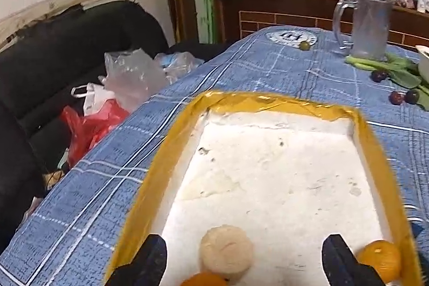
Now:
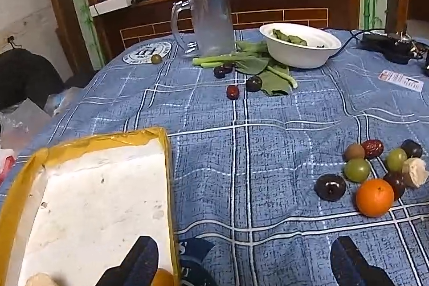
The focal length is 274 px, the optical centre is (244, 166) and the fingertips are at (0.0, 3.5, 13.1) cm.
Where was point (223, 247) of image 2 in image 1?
[428, 232]
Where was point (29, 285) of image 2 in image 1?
[211, 238]
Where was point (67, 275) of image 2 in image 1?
[250, 232]
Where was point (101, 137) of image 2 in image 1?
[288, 100]
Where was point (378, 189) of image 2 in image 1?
out of view
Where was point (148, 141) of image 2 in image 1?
[336, 119]
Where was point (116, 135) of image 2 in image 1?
[306, 103]
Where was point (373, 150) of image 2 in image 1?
out of view
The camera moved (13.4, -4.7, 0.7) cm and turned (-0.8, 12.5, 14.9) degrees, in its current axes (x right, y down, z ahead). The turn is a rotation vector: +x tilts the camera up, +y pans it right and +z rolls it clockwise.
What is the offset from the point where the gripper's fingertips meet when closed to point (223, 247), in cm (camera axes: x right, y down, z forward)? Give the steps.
In image 1: (428, 232)
Lens distortion: too large to triangulate
Depth by eye: about 20.9 cm
Right of the camera: about -1.7 cm
Down from the camera: about 6.4 cm
From the fingertips = (right, down, depth) - fingertips = (-1.7, 6.4, 20.9) - (0.0, 3.5, 13.1) = (-1.7, 2.9, 7.8) cm
Would the fingertips close on that exact spot? no
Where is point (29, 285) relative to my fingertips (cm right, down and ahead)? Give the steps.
In image 1: (211, 238)
Lens distortion: too large to triangulate
Depth by eye: about 16.0 cm
Right of the camera: about -18.1 cm
Down from the camera: about 10.0 cm
From the fingertips = (right, down, depth) - fingertips = (-18.1, 10.0, 16.0) - (0.0, 3.5, 13.1) = (-18.1, 6.5, 2.9) cm
Would the fingertips close on that exact spot? no
